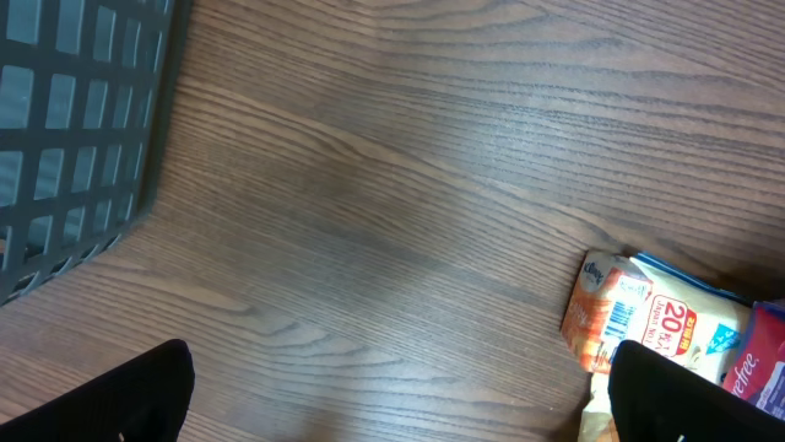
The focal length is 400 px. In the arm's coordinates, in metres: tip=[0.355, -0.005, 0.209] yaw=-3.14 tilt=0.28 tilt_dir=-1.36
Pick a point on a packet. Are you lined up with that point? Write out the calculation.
Packet: pixel (753, 382)
Going straight down, the gripper lands at: (408, 216)
Error right in the image ≈ 0.219 m
Error up in the image ≈ -0.088 m
Image right, in the arm's axes = (cos(yaw), sin(yaw)) = (cos(-3.14), sin(-3.14)) = (-1.000, -0.002)
Image up, in the arm's axes = (-sin(yaw), cos(yaw)) = (0.002, -1.000)
Move = error right * image right + error up * image up = 0.219 * (-1.000, -0.002) + (-0.088) * (0.002, -1.000) = (-0.219, 0.088) m
Target = tip + move = (0.355, -0.005) + (-0.219, 0.088) = (0.136, 0.083) m
Length of the move = sqrt((-0.219)^2 + 0.088^2) = 0.236 m
Lined up (within 0.02 m)? 0.236 >= 0.02, so no
